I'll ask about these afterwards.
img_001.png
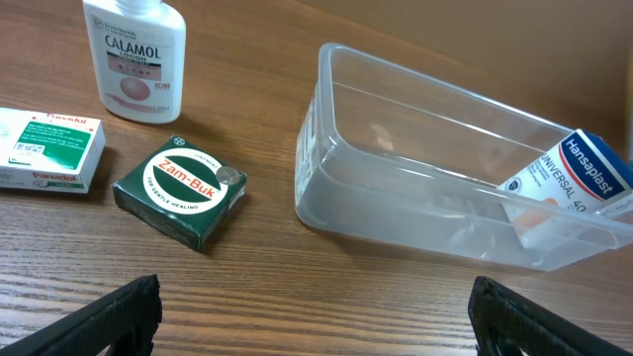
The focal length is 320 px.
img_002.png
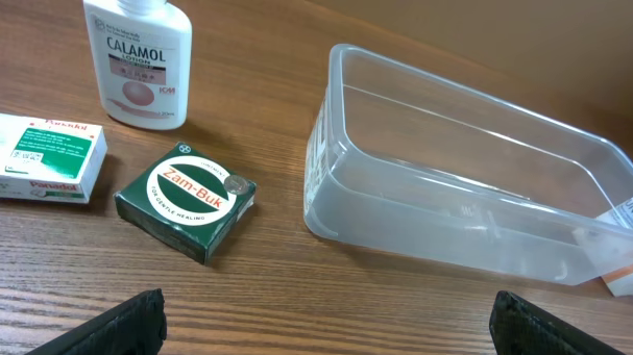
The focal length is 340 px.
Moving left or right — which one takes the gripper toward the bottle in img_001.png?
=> Left
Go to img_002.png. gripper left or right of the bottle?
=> Right
